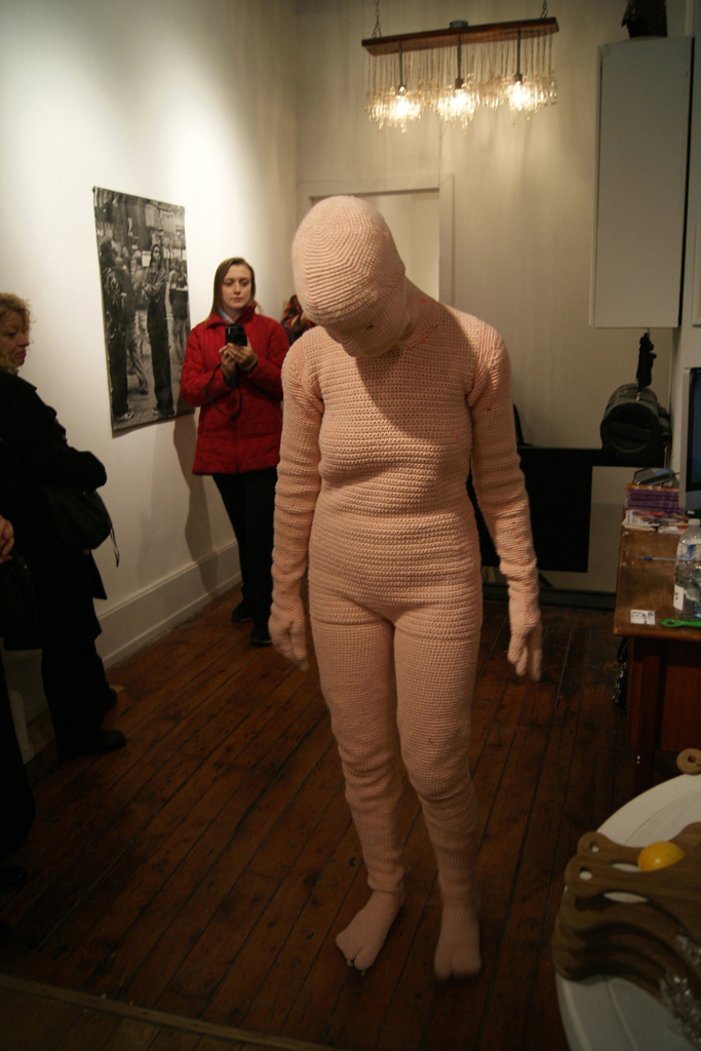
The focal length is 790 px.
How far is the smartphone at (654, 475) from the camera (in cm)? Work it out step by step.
Opposite edges: (633, 476), (675, 476)
Actual span parallel to the image plane ≈ 13.1 cm
Span in pixels = 675 - 633 = 42 px
Distance from the camera = focal length × actual span / span in pixels = 790 × 13.1 / 42 = 246.4 cm
